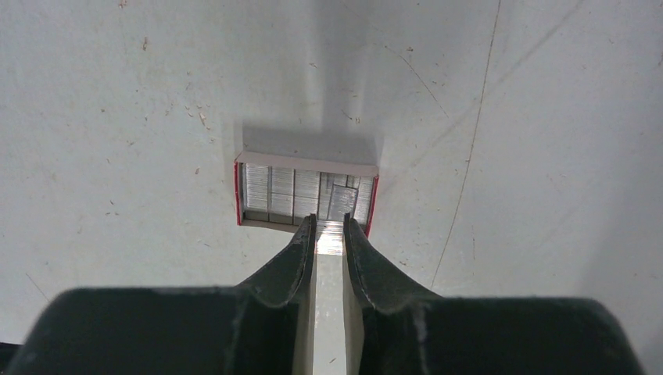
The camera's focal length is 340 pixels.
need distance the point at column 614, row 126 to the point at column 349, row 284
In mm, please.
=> About 147 mm, straight-line.
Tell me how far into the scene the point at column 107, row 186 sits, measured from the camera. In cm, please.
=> Depth: 18.4 cm.
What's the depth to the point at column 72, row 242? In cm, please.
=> Around 20.4 cm.
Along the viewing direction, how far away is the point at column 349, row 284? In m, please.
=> Maybe 0.080 m.
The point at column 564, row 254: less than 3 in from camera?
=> no
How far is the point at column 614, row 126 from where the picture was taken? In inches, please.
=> 5.8 in or so.
